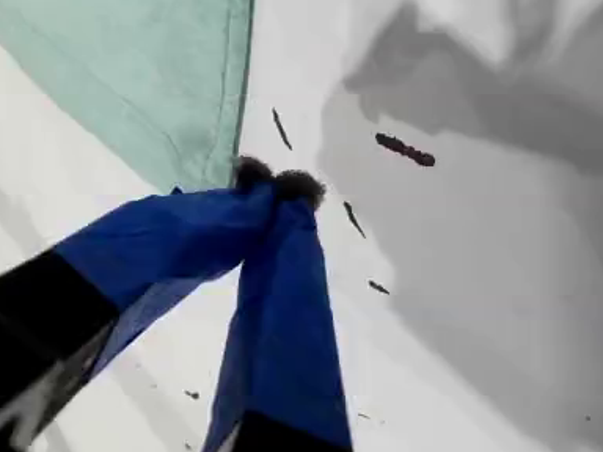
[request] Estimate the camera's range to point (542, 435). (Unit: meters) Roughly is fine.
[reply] 0.15 m.
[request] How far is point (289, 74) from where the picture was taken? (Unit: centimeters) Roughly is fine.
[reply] Somewhere near 18 cm.
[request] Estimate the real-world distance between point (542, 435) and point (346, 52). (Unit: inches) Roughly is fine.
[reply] It comes to 3 in.
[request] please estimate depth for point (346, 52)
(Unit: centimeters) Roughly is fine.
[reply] Its depth is about 16 cm.
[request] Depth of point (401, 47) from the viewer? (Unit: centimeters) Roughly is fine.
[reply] Approximately 15 cm.
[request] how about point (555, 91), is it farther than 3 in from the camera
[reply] Yes.
